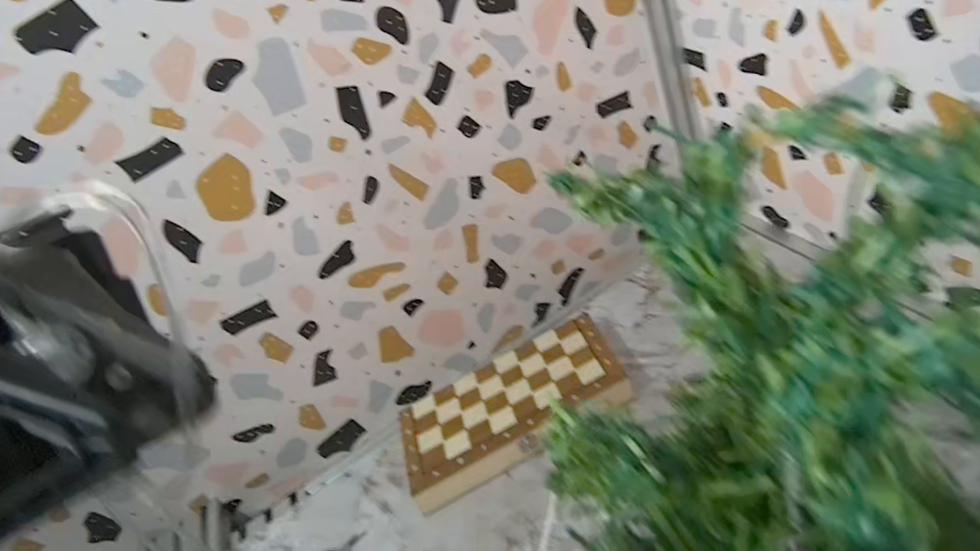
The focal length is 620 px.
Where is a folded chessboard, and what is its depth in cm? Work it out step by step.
Position in the image: (513, 408)
Edges: (406, 469), (615, 350)
Size in the image = sqrt((615 - 406)^2 + (469 - 350)^2) = 241 px
Actual size ≈ 24.3 cm
Depth = focal length * actual size / size in the image = 620 * 24.3 / 241 = 62.5 cm
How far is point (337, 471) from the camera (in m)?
0.708
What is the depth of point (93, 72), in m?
0.565
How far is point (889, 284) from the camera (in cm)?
12.5
